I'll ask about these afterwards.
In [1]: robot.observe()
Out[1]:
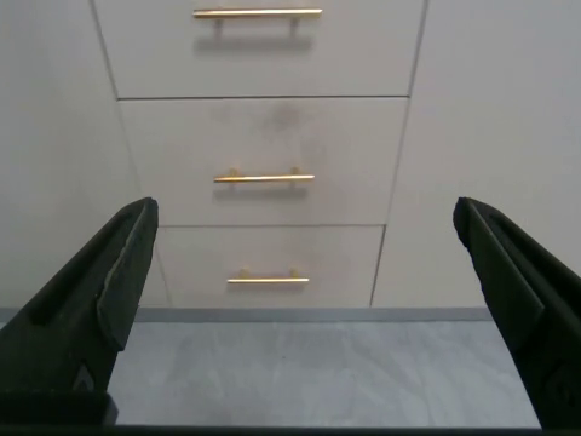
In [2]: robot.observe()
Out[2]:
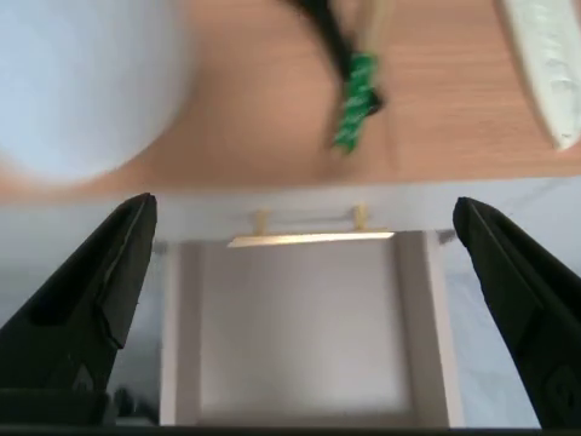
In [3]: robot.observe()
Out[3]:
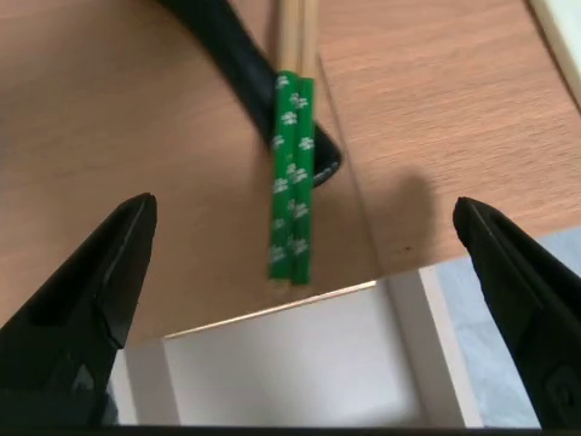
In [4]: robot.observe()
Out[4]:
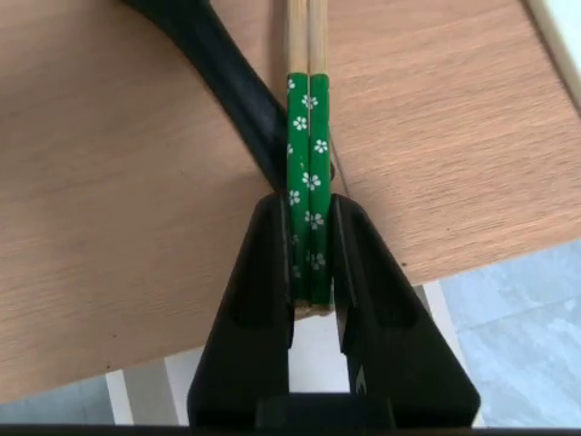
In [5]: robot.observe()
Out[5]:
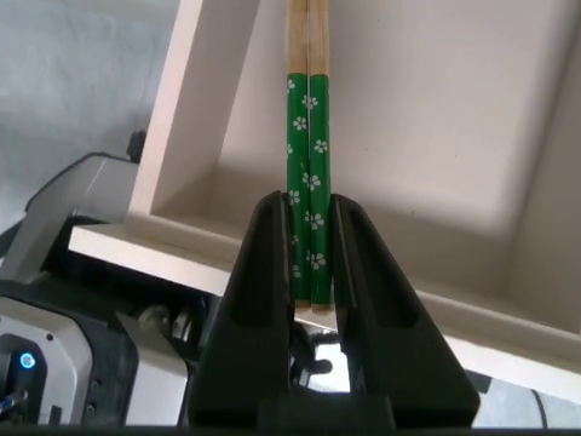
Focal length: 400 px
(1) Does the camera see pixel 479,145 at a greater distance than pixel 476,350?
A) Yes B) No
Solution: A
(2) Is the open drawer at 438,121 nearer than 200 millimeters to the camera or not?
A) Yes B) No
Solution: B
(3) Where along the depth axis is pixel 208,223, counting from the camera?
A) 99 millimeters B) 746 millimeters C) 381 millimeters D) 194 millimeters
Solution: C
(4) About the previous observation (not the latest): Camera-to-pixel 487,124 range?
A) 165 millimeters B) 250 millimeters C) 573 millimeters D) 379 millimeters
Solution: A
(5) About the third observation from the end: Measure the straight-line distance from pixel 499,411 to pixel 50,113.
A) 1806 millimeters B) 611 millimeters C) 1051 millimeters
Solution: C
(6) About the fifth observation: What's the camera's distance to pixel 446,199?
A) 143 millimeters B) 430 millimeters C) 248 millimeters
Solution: B
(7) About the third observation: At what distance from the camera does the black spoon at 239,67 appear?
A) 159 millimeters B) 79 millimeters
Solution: A
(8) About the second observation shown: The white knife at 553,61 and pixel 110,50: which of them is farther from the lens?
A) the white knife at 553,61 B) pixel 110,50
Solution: A
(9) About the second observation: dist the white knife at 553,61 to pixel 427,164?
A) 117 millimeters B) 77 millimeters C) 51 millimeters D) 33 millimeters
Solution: A
